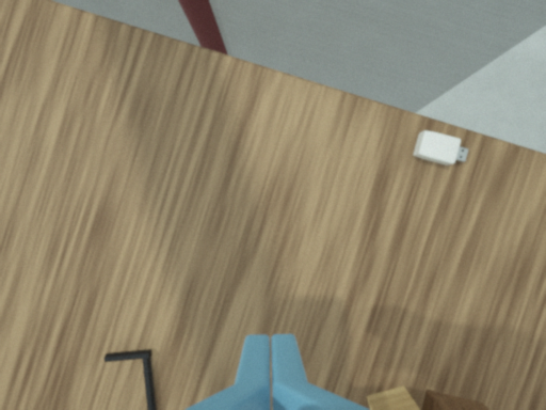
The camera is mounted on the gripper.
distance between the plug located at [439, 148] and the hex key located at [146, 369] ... 214 millimetres.
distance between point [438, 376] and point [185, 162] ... 198 millimetres.
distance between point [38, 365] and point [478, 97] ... 1221 millimetres.
